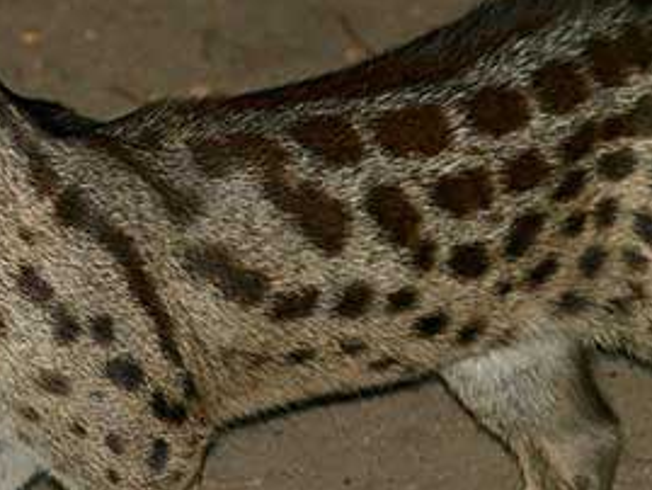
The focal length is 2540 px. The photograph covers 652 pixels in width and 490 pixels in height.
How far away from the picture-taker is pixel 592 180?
655cm

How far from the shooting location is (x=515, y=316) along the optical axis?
6.71 meters

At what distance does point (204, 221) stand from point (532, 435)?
1.29 metres

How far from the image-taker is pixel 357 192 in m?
6.43

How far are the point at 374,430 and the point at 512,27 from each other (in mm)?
1403

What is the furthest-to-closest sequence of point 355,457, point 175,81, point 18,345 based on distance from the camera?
point 175,81
point 355,457
point 18,345

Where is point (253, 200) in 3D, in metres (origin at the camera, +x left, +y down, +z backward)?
(0.18, -0.11, -6.38)

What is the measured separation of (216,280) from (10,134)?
64 centimetres

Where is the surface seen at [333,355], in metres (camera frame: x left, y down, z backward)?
(-0.02, 0.29, -6.59)

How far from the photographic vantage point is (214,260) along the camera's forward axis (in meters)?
6.34

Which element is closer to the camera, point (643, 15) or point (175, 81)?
point (643, 15)

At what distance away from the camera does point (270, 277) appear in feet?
21.0

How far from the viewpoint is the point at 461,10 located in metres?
9.25

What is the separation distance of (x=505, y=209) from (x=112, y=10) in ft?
9.91

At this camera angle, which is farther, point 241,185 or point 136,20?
point 136,20

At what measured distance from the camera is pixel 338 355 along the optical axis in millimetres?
6596

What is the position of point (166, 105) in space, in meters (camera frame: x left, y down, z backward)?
(0.42, -0.37, -6.65)

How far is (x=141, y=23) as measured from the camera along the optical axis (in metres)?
9.08

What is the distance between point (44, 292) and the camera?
20.0ft

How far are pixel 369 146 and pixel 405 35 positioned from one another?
270 centimetres

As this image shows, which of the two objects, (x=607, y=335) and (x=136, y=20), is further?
(x=136, y=20)

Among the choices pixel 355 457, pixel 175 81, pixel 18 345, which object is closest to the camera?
pixel 18 345

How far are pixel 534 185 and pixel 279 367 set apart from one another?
81 cm
